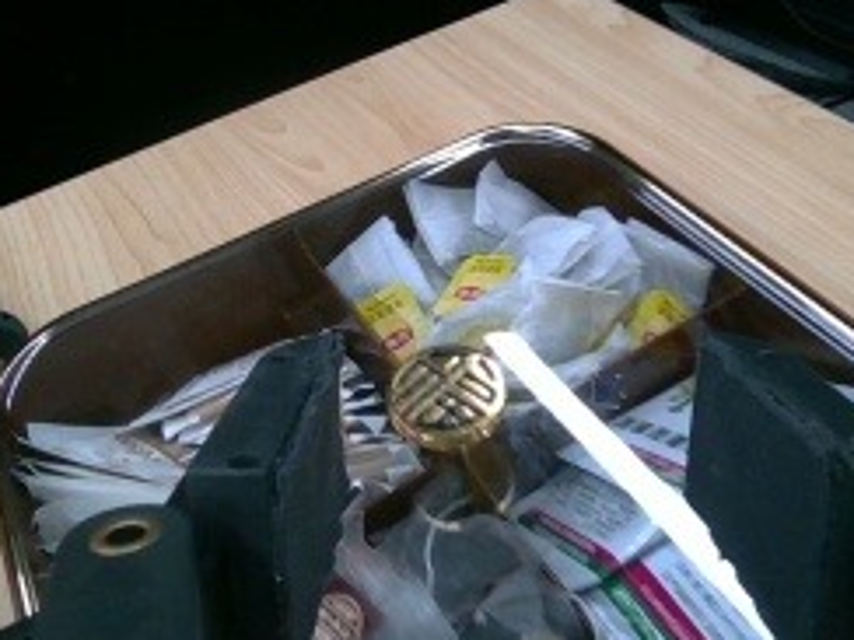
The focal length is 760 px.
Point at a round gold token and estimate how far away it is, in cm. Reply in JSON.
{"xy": [446, 389], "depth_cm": 21.2}
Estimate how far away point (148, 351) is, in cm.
29.7
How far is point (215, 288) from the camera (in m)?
0.299
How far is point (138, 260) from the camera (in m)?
0.390
